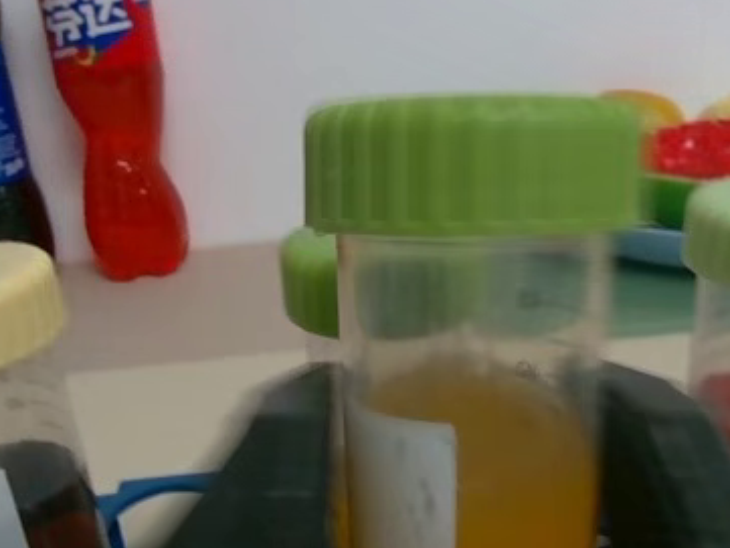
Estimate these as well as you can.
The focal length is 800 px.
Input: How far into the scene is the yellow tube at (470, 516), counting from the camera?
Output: Somewhere near 8.3 cm.
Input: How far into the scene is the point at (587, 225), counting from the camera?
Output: Somewhere near 7.8 cm.
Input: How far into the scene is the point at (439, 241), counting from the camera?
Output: Somewhere near 7.9 cm.
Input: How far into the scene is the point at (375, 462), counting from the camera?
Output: Somewhere near 8.8 cm.
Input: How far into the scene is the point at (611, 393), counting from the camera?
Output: Somewhere near 9.2 cm.
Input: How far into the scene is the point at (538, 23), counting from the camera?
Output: Somewhere near 53.2 cm.
